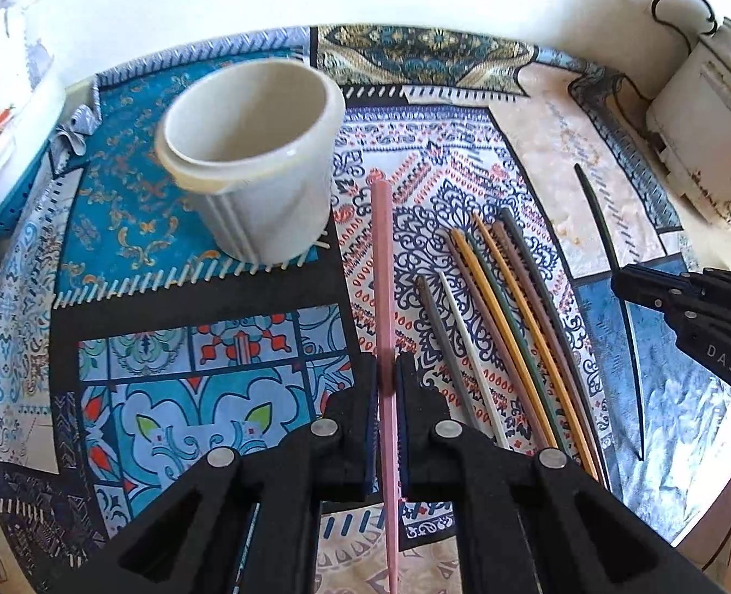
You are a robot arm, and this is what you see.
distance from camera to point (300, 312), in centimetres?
19.8 cm.

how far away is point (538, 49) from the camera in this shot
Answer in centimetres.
26.2 cm.

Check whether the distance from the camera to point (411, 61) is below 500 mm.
Yes.

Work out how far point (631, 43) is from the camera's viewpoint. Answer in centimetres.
24.4 cm.

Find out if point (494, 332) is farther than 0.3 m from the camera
No.

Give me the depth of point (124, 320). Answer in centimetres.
18.1 cm.

